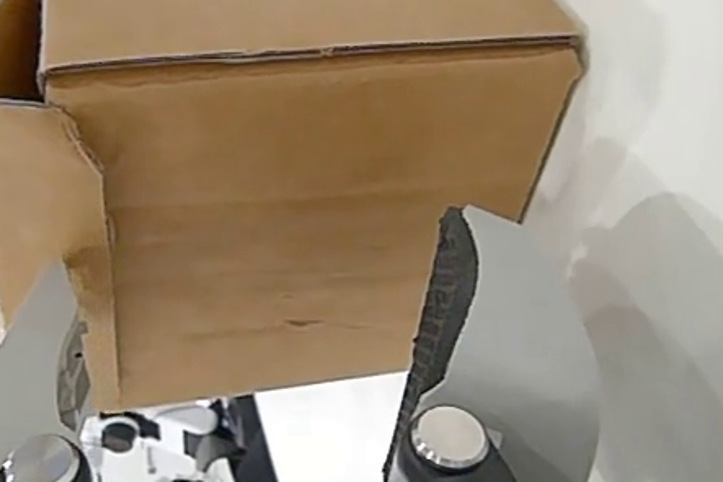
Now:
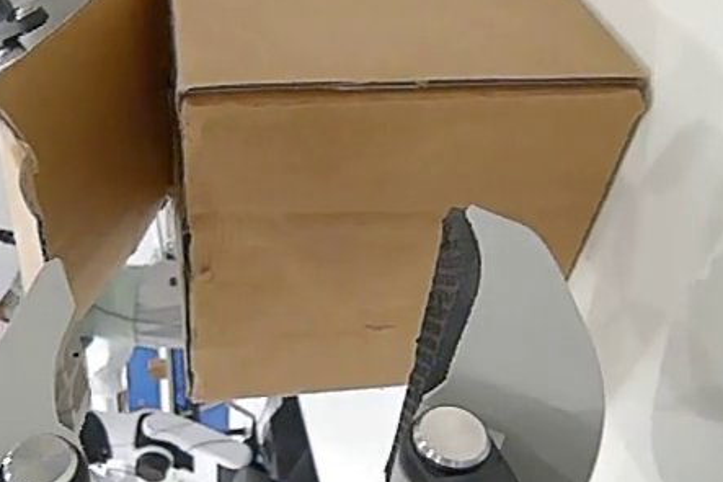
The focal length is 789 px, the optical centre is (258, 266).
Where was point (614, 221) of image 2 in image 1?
[551, 197]
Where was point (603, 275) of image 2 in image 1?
hidden
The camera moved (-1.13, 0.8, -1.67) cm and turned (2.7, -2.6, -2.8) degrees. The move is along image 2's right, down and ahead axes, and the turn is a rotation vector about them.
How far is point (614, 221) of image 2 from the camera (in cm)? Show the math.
Same point in image 1: (551, 197)
Lens distortion: too large to triangulate
Depth: about 14.6 cm
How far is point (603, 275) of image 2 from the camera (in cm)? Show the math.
Same point in image 1: hidden, so can't triangulate
Depth: about 15.2 cm
